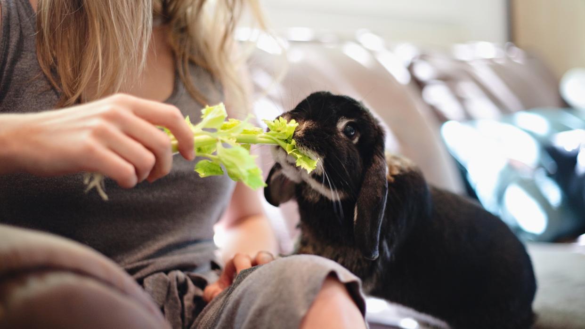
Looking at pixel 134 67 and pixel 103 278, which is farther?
pixel 134 67

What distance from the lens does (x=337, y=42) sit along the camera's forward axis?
2.01 metres

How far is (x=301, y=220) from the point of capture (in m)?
0.93

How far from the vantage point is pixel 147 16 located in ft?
2.92

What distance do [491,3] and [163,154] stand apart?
3146 mm

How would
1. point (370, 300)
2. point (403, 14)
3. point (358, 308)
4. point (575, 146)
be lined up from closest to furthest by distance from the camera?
point (358, 308), point (370, 300), point (575, 146), point (403, 14)

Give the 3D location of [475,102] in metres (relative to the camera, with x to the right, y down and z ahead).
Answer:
(0.87, -0.30, 2.28)

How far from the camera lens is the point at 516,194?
5.47ft

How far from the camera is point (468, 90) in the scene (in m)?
2.29

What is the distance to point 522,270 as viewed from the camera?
3.21 feet

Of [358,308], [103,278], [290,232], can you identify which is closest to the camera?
[103,278]

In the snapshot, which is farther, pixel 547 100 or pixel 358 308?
pixel 547 100

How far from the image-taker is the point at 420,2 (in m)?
2.68

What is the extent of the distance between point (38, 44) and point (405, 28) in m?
2.16

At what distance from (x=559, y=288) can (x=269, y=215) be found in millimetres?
761

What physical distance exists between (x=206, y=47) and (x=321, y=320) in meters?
0.78

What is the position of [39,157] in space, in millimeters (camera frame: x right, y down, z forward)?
(-259, -7, 490)

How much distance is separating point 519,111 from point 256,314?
2.31 m

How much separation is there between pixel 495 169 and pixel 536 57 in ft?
5.23

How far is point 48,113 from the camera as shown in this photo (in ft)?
1.67

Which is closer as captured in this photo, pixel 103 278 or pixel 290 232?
pixel 103 278

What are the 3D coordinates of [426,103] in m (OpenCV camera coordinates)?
(0.60, -0.27, 2.13)

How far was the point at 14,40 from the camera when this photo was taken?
34.6 inches
